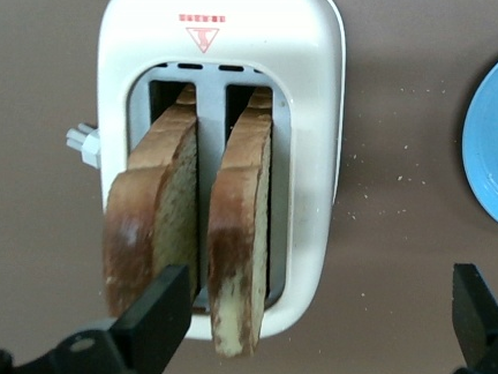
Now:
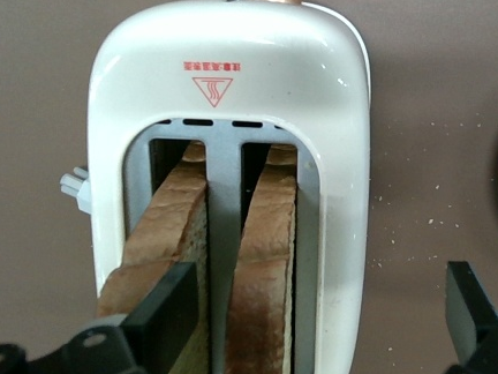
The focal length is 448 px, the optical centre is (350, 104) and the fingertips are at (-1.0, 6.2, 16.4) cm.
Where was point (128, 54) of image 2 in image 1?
[131, 8]
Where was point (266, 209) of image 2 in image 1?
[245, 135]
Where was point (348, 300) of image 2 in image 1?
[315, 221]
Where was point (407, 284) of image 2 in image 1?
[378, 236]
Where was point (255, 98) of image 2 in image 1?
[237, 45]
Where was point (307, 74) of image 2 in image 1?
[281, 26]
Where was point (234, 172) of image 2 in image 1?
[220, 109]
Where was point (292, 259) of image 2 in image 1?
[267, 181]
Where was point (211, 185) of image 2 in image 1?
[200, 120]
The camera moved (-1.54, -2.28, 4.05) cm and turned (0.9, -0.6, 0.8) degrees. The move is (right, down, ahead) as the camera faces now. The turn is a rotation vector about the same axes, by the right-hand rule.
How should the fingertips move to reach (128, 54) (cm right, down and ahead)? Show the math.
Match in image 1: (131, 8)
Lens distortion: small
Corrected for the turn = (131, 8) rotated by (-0.9, 0.6, -0.8) degrees = (136, 19)
Shift in y = 19 - 54 = -35 px
Pixels from centre = 19 - 104 = -85 px
Depth = (focal length · move down - pixels from centre · move ahead) / shift = (448 · (-2.28) - (-85) · 4.05) / (-35) = (-1021.44 - (-344.25)) / (-35) = -677.19 / (-35) = 19.3 cm
Right of the camera = (x - centre x) · depth / focal length = (128 - 350) · 19.3 / 448 = -9.6 cm
Down from the camera = (y - centre y) · depth / focal length = (54 - 104) · 19.3 / 448 = -2.2 cm
From the fingertips = (right, down, depth) - fingertips = (-9.6, -2.2, 19.3) - (-1.0, 6.2, 16.4) = (-8.6, -8.4, 2.9) cm
Would the fingertips close on that exact spot? no
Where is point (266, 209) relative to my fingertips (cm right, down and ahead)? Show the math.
Match in image 1: (245, 135)
Lens distortion: small
Corrected for the turn = (245, 135) rotated by (-0.9, 0.6, -0.8) degrees = (250, 143)
Shift in y = 143 - 209 = -66 px
Pixels from centre = 143 - 104 = 39 px
Depth = (focal length · move down - pixels from centre · move ahead) / shift = (448 · (-2.28) - 39 · 4.05) / (-66) = (-1021.44 - 157.95) / (-66) = -1179.39 / (-66) = 17.9 cm
Right of the camera = (x - centre x) · depth / focal length = (266 - 350) · 17.9 / 448 = -3.4 cm
Down from the camera = (y - centre y) · depth / focal length = (209 - 104) · 17.9 / 448 = 4.2 cm
From the fingertips = (right, down, depth) - fingertips = (-3.4, 4.2, 17.9) - (-1.0, 6.2, 16.4) = (-2.4, -2.0, 1.5) cm
Would the fingertips close on that exact spot? no
